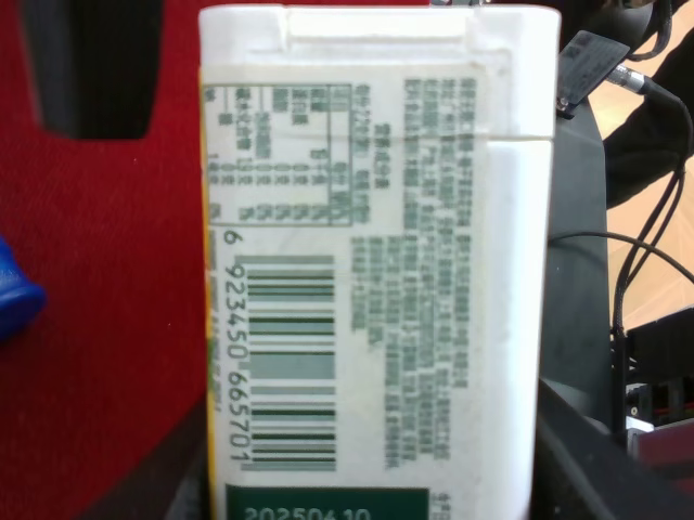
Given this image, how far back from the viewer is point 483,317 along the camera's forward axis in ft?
0.283

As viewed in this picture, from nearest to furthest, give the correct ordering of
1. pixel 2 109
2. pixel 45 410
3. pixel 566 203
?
pixel 45 410 → pixel 2 109 → pixel 566 203

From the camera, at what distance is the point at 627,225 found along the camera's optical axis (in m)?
1.439

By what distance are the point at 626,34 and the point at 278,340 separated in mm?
438

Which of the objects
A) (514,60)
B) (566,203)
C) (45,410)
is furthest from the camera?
(566,203)

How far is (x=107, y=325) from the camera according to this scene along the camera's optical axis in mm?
366

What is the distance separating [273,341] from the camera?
0.289ft

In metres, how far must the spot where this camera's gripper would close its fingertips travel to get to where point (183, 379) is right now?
0.270

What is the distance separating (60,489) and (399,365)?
296mm

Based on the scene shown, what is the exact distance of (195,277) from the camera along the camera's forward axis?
396 millimetres

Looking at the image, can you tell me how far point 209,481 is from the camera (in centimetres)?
9.0

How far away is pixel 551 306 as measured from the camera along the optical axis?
473mm

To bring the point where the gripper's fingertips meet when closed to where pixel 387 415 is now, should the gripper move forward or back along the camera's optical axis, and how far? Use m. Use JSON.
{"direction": "back", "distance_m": 0.032}

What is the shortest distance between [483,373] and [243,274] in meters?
0.034

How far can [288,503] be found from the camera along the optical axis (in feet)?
0.295

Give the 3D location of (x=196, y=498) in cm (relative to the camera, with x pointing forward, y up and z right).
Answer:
(8.0, -2.8, -1.8)

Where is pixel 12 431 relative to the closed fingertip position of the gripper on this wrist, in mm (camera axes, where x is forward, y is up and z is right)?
(207, -56, -169)

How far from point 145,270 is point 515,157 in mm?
334

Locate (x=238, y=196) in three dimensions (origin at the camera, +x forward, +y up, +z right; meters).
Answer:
(0.085, 0.008, -0.014)

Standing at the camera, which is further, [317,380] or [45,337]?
[45,337]

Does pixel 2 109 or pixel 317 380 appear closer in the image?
pixel 317 380

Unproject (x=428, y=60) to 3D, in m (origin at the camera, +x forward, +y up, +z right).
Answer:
(0.082, 0.025, 0.010)

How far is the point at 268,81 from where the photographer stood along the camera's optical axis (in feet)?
0.272

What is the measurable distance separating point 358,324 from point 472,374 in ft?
0.053

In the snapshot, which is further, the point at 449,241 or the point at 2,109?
the point at 2,109

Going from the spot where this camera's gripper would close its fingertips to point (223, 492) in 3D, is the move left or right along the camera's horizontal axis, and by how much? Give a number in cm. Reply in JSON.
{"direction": "left", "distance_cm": 2.1}

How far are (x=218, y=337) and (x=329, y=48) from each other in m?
0.040
